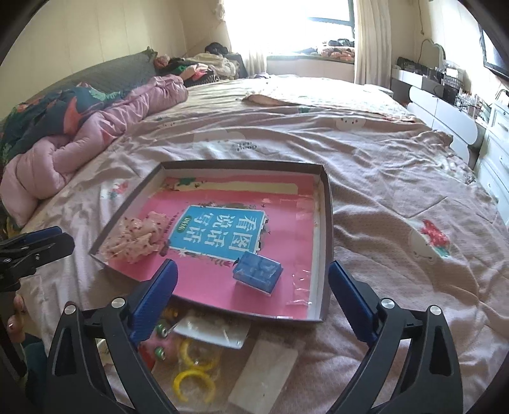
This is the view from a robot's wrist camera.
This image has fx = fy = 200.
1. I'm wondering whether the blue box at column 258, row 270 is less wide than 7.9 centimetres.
yes
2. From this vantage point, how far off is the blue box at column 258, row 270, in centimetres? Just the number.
18.2
